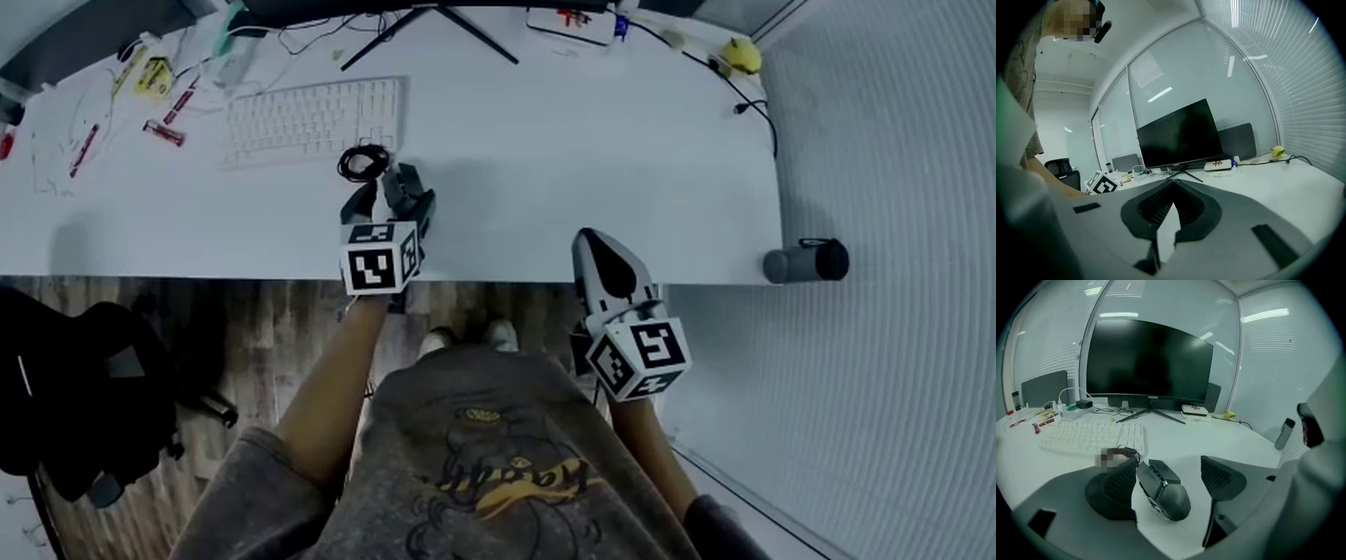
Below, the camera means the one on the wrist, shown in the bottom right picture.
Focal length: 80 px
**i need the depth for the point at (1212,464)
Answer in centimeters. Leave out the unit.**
6.3

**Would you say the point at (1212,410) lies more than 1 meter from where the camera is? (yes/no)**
no

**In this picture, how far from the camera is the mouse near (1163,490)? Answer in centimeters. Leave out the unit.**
10.0

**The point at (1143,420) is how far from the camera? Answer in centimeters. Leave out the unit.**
39.0

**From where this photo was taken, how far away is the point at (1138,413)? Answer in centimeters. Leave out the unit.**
40.3

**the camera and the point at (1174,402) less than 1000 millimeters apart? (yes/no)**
yes

